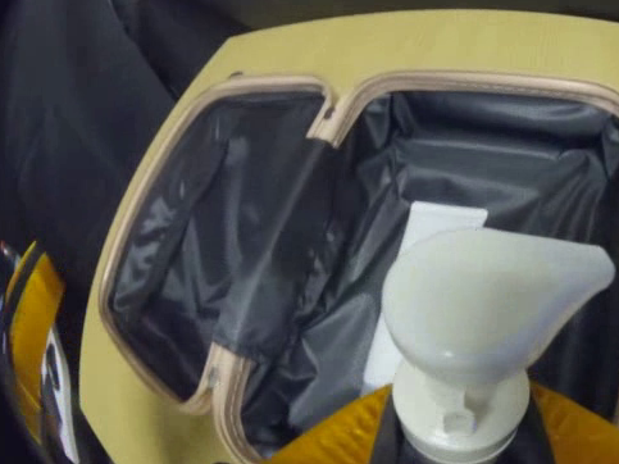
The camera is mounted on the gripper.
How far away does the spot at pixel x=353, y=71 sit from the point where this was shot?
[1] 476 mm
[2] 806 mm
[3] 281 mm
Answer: 1
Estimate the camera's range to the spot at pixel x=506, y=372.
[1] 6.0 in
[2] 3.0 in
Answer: 2
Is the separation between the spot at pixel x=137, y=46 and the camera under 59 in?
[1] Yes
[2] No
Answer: 1
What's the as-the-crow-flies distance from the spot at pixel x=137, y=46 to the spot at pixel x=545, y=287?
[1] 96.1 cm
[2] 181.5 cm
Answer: 1
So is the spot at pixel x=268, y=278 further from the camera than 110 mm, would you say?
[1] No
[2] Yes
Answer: 2
